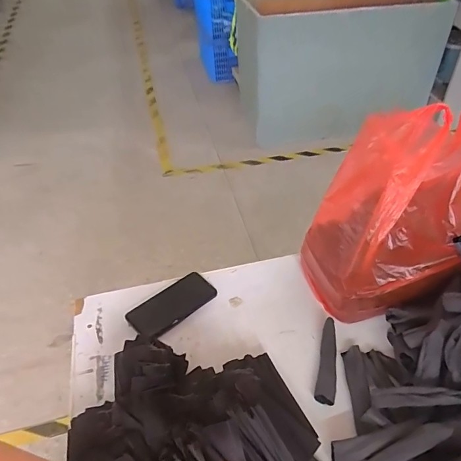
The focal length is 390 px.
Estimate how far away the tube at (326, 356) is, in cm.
68.9
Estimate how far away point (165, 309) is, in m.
0.758
